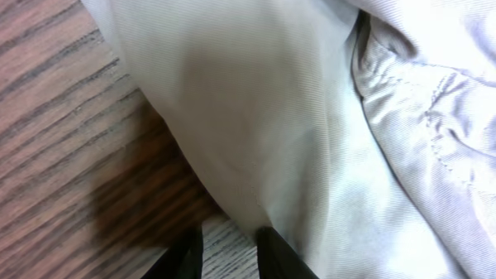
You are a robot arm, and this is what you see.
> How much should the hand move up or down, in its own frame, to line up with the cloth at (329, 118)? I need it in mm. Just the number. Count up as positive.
43
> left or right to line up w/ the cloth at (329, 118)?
right
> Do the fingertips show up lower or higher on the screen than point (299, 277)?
higher
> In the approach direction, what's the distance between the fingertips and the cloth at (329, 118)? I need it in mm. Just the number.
8
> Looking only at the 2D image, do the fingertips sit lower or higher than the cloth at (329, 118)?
lower
